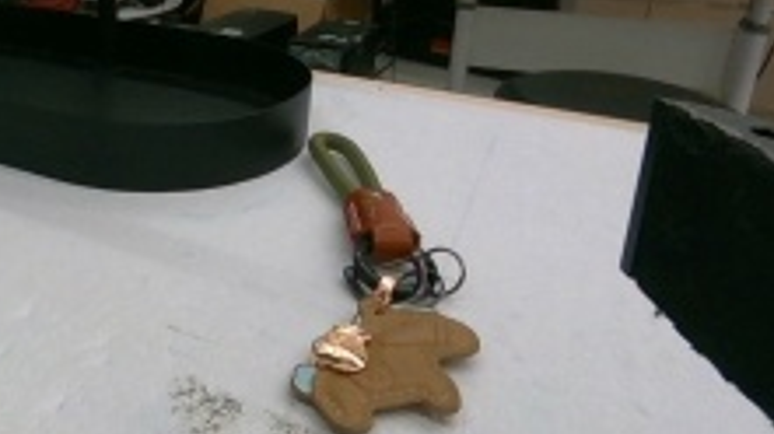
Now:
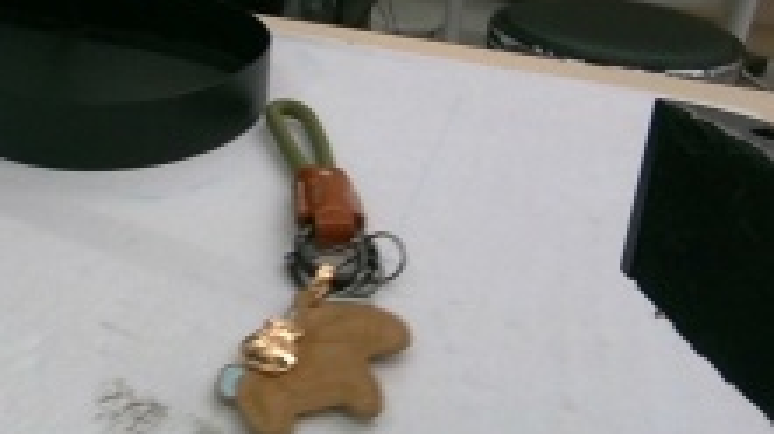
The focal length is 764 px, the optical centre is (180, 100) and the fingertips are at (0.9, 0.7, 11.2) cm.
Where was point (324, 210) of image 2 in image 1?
[381, 227]
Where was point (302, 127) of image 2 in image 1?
[345, 158]
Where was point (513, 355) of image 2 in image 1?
[581, 364]
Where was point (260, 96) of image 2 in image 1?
[301, 128]
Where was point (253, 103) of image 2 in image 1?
[295, 135]
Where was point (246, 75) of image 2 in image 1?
[288, 106]
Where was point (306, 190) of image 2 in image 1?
[359, 211]
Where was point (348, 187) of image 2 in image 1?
[400, 208]
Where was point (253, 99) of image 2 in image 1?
[295, 131]
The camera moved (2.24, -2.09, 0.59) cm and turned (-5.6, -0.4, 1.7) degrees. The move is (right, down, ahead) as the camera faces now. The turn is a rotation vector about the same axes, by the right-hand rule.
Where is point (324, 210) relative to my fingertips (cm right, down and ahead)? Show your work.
Match in image 1: (381, 227)
Lens distortion: small
Without the rotation = (381, 227) rotated by (5.6, 0.4, -1.7) degrees = (387, 145)
Shift in y = 145 - 210 = -65 px
Pixels from centre = 145 - 100 = 45 px
Depth = (focal length * move down - pixels from centre * move ahead) / shift = (764 * (-2.09) - 45 * 0.59) / (-65) = (-1596.76 - 26.55) / (-65) = -1623.31 / (-65) = 25.0 cm
Right of the camera = (x - centre x) * depth / focal length = (324 - 180) * 25.0 / 764 = 4.7 cm
Down from the camera = (y - centre y) * depth / focal length = (210 - 100) * 25.0 / 764 = 3.6 cm
From the fingertips = (right, down, depth) - fingertips = (4.7, 3.6, 25.0) - (0.9, 0.7, 11.2) = (3.8, 2.9, 13.8) cm
If I closed now, would that point be between the fingertips? no
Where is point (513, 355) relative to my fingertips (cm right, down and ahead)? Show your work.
Match in image 1: (581, 364)
Lens distortion: small
Without the rotation = (581, 364) rotated by (5.6, 0.4, -1.7) degrees = (583, 272)
Shift in y = 272 - 355 = -83 px
Pixels from centre = 272 - 100 = 172 px
Depth = (focal length * move down - pixels from centre * move ahead) / shift = (764 * (-2.09) - 172 * 0.59) / (-83) = (-1596.76 - 101.48) / (-83) = -1698.24 / (-83) = 20.5 cm
Right of the camera = (x - centre x) * depth / focal length = (513 - 180) * 20.5 / 764 = 8.9 cm
Down from the camera = (y - centre y) * depth / focal length = (355 - 100) * 20.5 / 764 = 6.8 cm
From the fingertips = (right, down, depth) - fingertips = (8.9, 6.8, 20.5) - (0.9, 0.7, 11.2) = (8.0, 6.1, 9.3) cm
If I closed now, would that point be between the fingertips? no
